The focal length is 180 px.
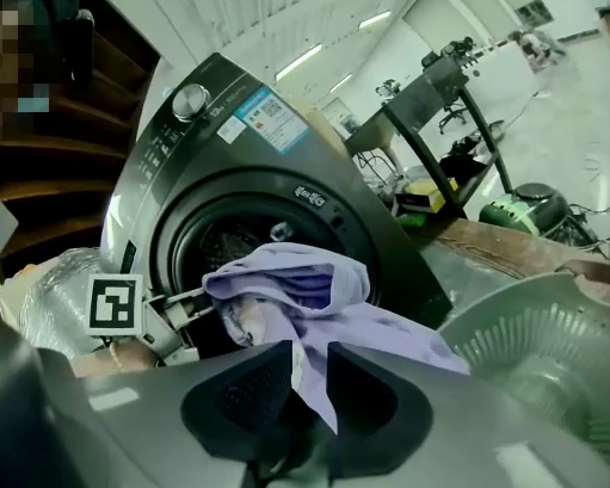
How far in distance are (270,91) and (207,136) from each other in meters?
0.121

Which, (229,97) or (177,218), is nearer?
(229,97)

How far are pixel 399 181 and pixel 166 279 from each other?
44.23 inches

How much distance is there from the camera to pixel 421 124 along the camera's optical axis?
1.604 feet

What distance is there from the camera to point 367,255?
1.055 feet

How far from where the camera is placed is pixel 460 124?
5.465ft

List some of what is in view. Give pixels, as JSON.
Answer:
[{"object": "garment", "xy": [291, 295]}]

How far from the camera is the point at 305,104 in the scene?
2.569 feet

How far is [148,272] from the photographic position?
1.016 ft

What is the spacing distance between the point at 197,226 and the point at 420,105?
75.5 cm

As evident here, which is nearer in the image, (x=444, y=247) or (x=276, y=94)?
(x=276, y=94)

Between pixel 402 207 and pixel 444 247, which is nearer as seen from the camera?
pixel 444 247

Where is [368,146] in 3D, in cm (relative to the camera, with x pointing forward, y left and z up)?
(92.0, -35.0, 55.7)

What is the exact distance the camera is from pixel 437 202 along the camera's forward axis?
660mm

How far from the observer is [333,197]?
28.9 centimetres

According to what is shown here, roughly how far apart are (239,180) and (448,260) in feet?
2.275

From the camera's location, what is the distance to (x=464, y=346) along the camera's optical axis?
0.316 m

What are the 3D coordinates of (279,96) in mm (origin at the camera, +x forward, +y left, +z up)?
(240, 41, 232)
